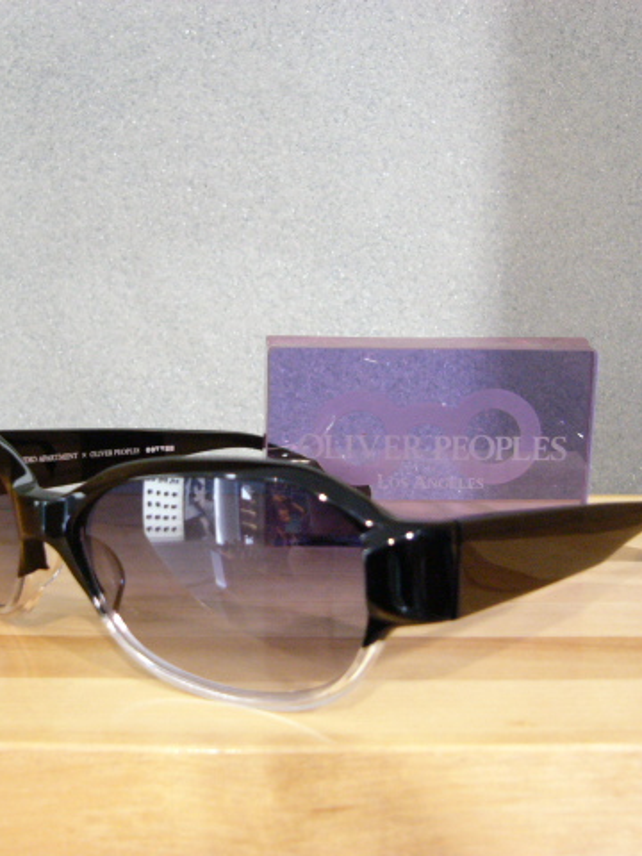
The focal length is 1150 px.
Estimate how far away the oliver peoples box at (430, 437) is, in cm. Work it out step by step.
Edge pixels: (264, 427), (594, 427)
Actual size ~ 9.3 cm
Size in the image = 594 - 264 = 330 px
Depth = focal length * actual size / size in the image = 1150 * 9.3 / 330 = 32.4 cm
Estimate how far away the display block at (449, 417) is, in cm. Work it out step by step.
Edge pixels: (266, 425), (592, 429)
Actual size ~ 9.2 cm
Size in the image = sqrt((592 - 266)**2 + (429 - 425)**2) = 326 px
Depth = focal length * actual size / size in the image = 1150 * 9.2 / 326 = 32.5 cm
